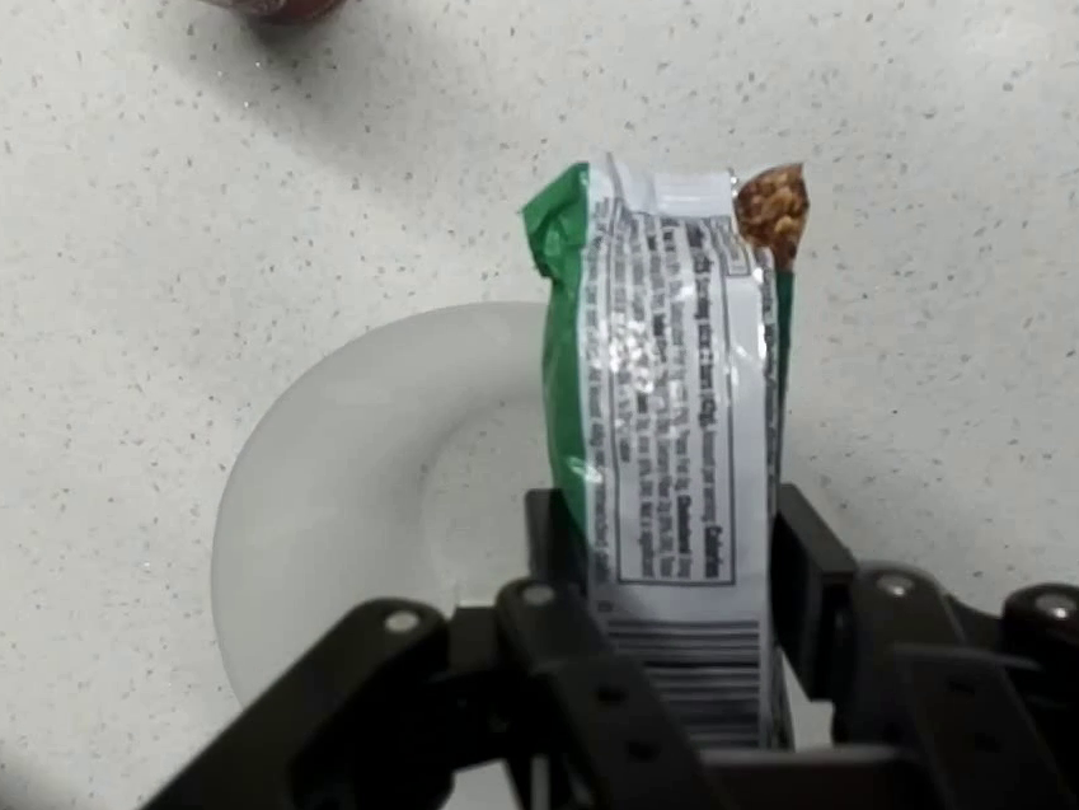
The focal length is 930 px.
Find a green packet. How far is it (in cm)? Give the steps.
Location: (665, 249)
Edge pixels: (548, 448), (777, 456)
Apparent span = √((777 - 548)² + (456 - 448)²) = 229 px
Actual span ≈ 3.8 cm
Distance = focal length · actual span / apparent span = 930 · 3.8 / 229 = 15.4 cm
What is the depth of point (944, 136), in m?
0.301
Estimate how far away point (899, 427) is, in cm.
32.9
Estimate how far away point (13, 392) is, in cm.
39.3
